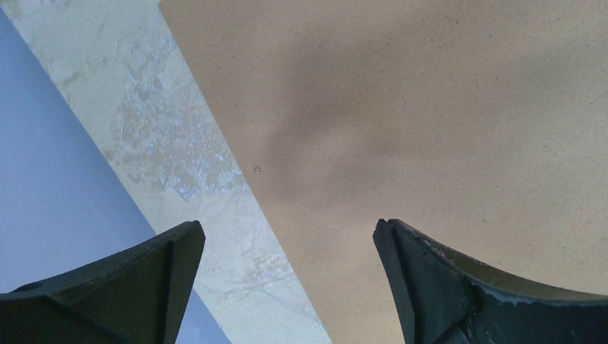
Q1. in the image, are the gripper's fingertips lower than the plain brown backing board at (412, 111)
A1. yes

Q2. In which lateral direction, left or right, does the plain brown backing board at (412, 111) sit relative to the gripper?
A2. right

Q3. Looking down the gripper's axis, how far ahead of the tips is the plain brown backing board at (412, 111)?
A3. around 0.064 m

